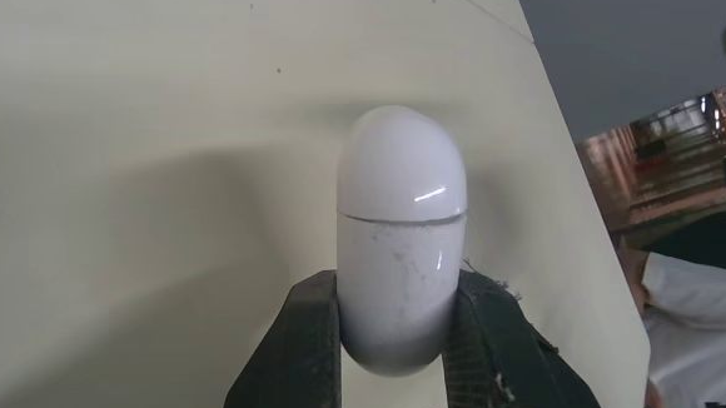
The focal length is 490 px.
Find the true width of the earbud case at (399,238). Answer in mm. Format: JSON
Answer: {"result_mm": 21}
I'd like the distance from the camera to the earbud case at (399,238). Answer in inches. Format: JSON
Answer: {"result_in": 2.9}
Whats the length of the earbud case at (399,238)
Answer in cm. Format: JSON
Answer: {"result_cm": 4.4}
